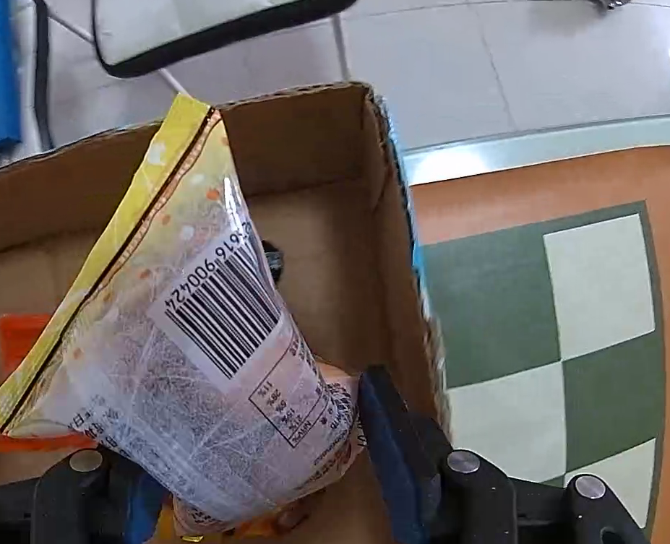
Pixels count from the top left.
The direct distance between the barcode @ column 204, row 349 and the point at column 311, row 342 works out to 16.3 cm.
The distance between the lens and the barcode @ column 204, row 349 is 8.4 cm.
The estimated distance from the point at column 354, row 133 to the point at column 314, row 438 is 12.5 cm.
The point at column 311, row 342 is more remote from the camera than the point at column 414, row 432 by 15.5 cm.
